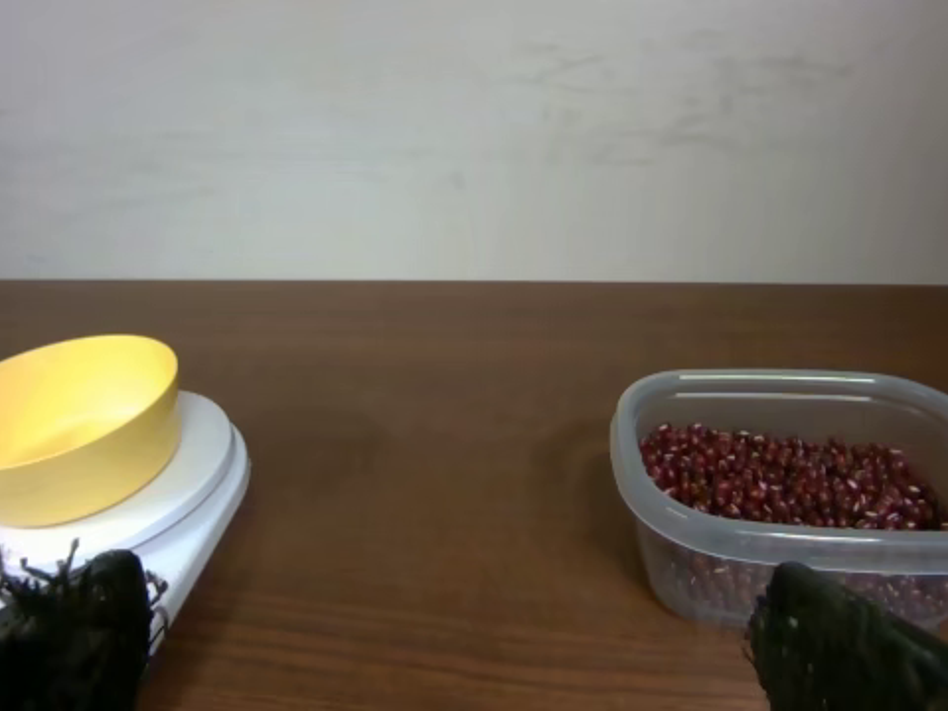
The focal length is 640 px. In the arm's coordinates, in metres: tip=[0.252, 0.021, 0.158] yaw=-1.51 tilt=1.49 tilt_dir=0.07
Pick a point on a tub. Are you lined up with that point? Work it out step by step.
Tub: at (725, 581)
Spot straight below the gripper: below the picture
Offset right in the picture ≈ 0.097 m
Offset up in the picture ≈ 0.113 m
Picture right, in the arm's axes = (cos(yaw), sin(yaw)) = (cos(-1.51), sin(-1.51)) = (0.061, -0.998)
Picture up, in the arm's axes = (-sin(yaw), cos(yaw)) = (0.998, 0.061)
Move = offset right × picture right + offset up × picture up = 0.097 × (0.061, -0.998) + 0.113 × (0.998, 0.061) = (0.119, -0.090) m
New position = tip + move = (0.252, 0.021) + (0.119, -0.090) = (0.371, -0.069) m
Distance to move = √(0.119² + (-0.090)²) = 0.149 m
Lined up (within 0.02 m)? 0.149 ≥ 0.02, so no
